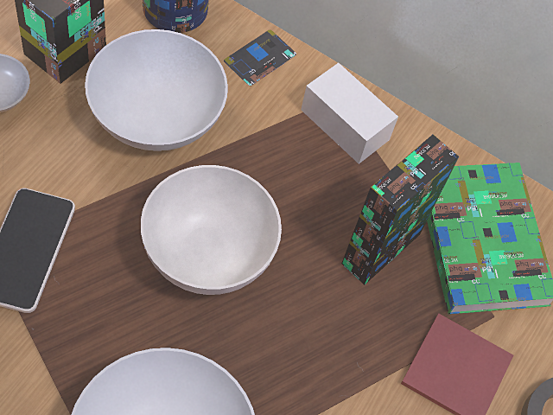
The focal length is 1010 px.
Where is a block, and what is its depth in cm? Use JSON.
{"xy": [348, 112], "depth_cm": 124.3}
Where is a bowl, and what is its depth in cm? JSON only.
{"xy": [210, 229], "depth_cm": 119.7}
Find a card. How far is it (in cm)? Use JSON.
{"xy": [259, 57], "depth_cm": 133.8}
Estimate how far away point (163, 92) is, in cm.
129.0
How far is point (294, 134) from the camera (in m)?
1.282
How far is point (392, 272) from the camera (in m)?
1.201
